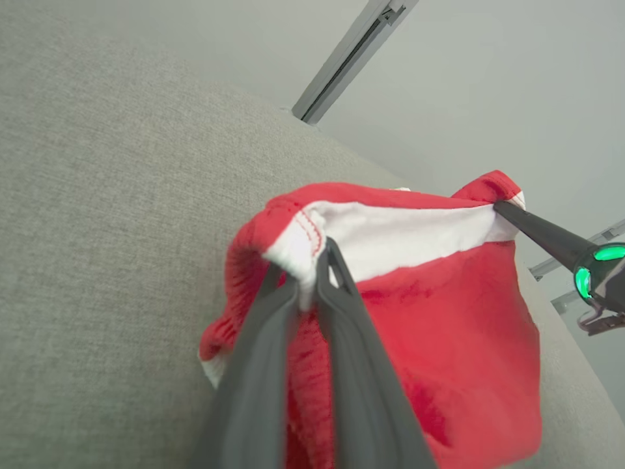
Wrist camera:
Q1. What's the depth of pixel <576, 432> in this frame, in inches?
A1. about 11.8in

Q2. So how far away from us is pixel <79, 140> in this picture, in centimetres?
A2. about 15.1cm

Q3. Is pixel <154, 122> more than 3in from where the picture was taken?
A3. yes

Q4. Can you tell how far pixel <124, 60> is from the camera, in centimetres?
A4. about 21.1cm

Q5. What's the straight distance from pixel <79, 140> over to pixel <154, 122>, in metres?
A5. about 0.048m

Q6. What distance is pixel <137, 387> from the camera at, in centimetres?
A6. about 11.1cm

